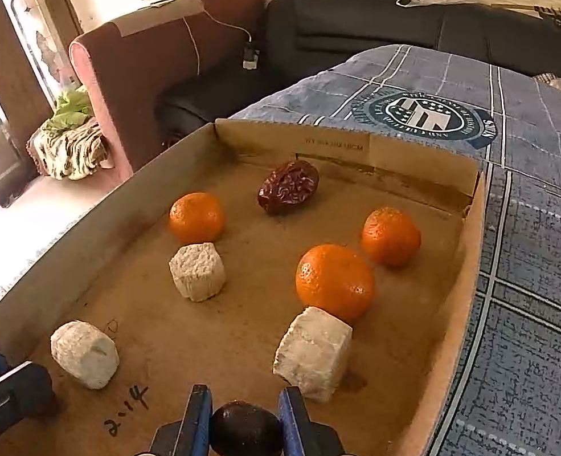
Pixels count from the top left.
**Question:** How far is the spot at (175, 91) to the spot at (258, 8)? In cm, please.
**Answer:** 65.4 centimeters

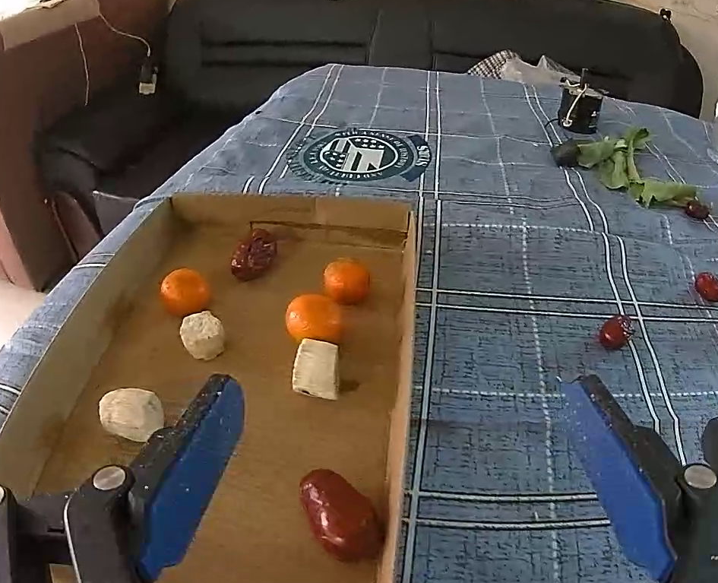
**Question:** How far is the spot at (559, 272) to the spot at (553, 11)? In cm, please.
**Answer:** 121.8 centimeters

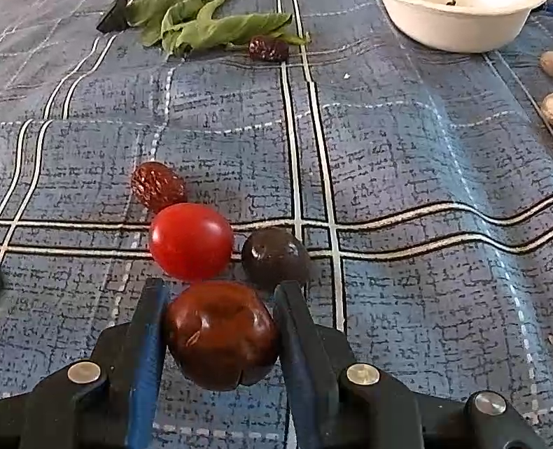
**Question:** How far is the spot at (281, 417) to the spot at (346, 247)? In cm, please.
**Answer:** 7.3 centimeters

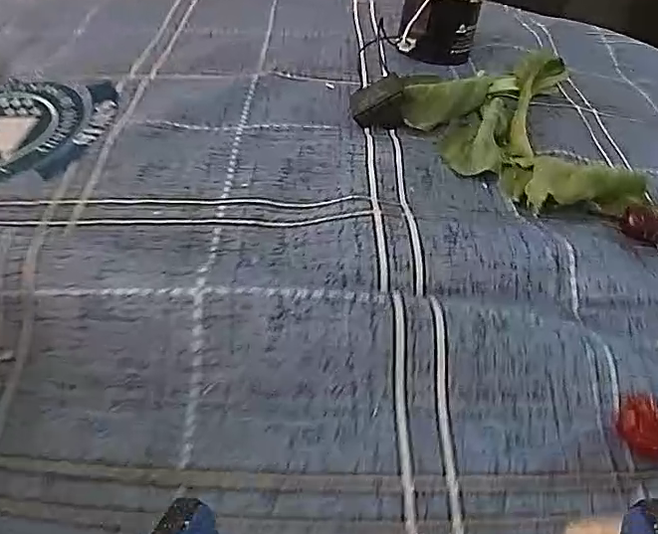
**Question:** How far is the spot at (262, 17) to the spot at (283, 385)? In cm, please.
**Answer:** 36.4 centimeters

